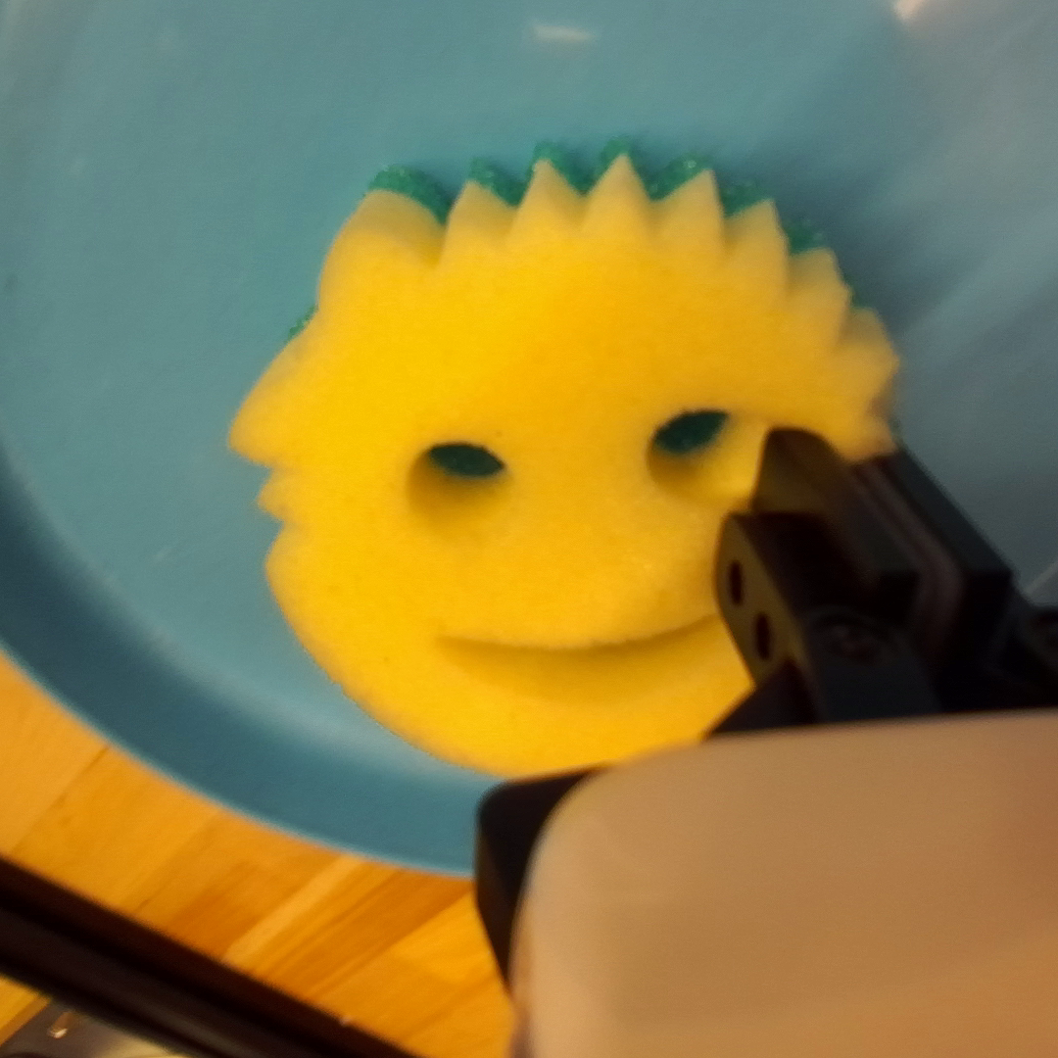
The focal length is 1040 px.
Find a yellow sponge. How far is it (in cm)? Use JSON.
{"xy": [549, 361], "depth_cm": 14.5}
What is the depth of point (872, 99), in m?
0.158
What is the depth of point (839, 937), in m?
0.064
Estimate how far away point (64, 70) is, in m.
0.165
